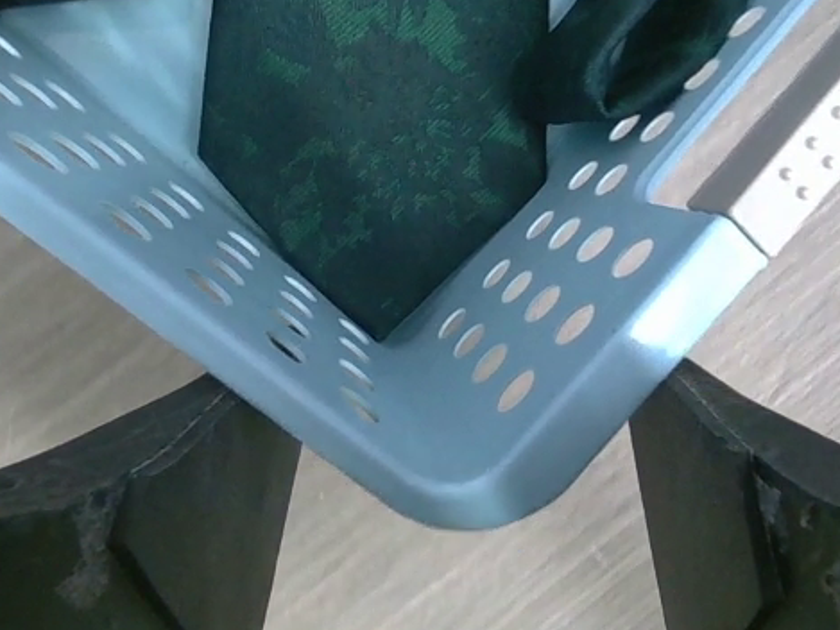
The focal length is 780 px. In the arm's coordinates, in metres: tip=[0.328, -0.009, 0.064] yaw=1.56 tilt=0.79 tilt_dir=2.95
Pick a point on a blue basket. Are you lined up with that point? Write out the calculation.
Blue basket: pixel (484, 441)
Where the gripper would land if lowered vertically: (463, 353)
Offset right in the picture ≈ -0.003 m
Offset up in the picture ≈ -0.006 m
Picture right, in the arm's axes = (cos(yaw), sin(yaw)) = (cos(1.56), sin(1.56)) = (0.011, 1.000)
Picture up, in the arm's axes = (-sin(yaw), cos(yaw)) = (-1.000, 0.011)
Move = offset right × picture right + offset up × picture up = -0.003 × (0.011, 1.000) + (-0.006) × (-1.000, 0.011) = (0.006, -0.003) m
Goal = tip + move = (0.328, -0.009) + (0.006, -0.003) = (0.334, -0.012) m
Length of the move = √(0.006² + (-0.003)²) = 0.007 m
Lined up (within 0.02 m)? 0.007 < 0.02, so yes
